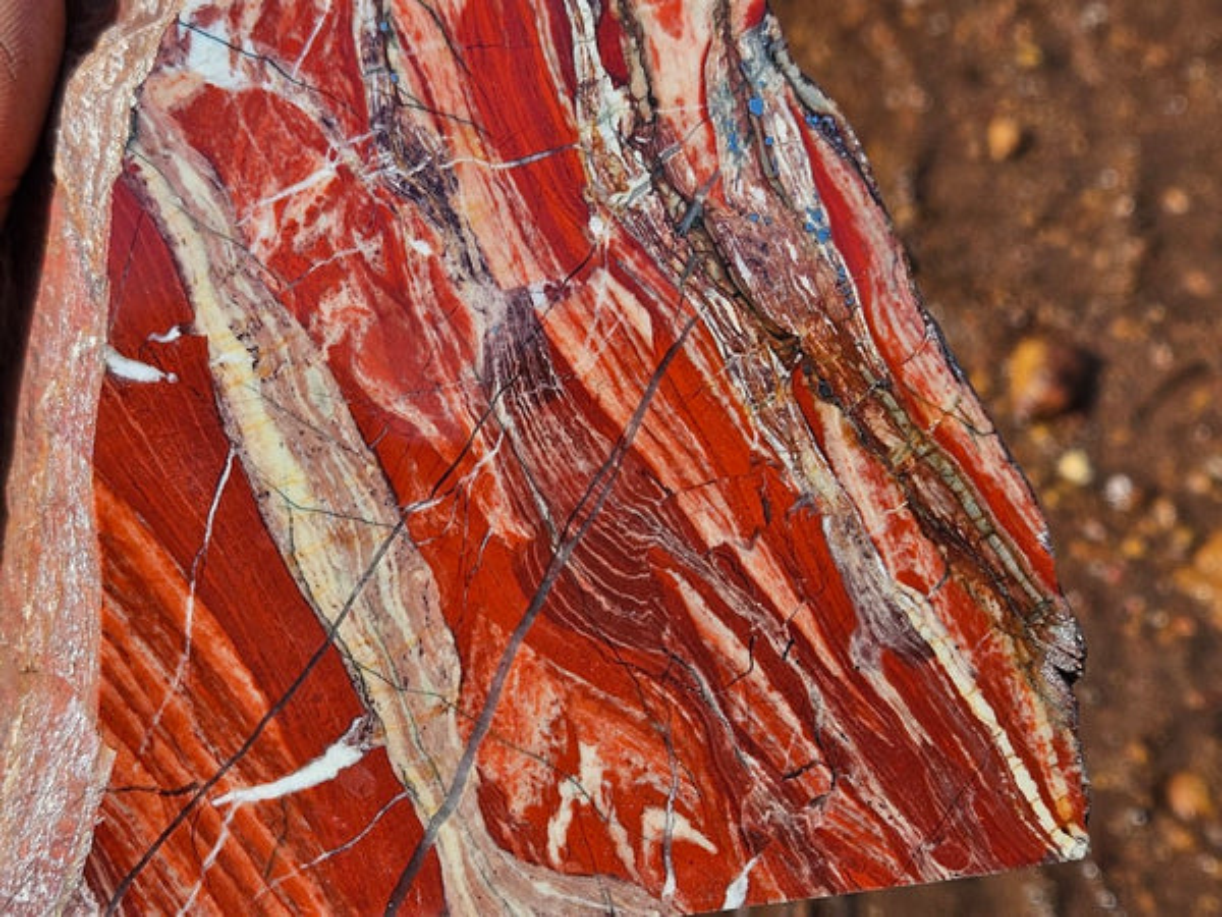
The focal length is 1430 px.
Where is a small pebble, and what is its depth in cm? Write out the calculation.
Position in the image: (1049, 378)
Endpoints: (1011, 386), (1094, 367)
Apparent size = sqrt((1094 - 1011)**2 + (386 - 367)**2) = 85 px
Physical size ~ 2.8 cm
Depth = focal length * physical size / apparent size = 1430 * 2.8 / 85 = 47.1 cm
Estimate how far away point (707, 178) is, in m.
0.422
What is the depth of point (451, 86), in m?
0.416
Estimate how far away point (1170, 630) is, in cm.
46.1
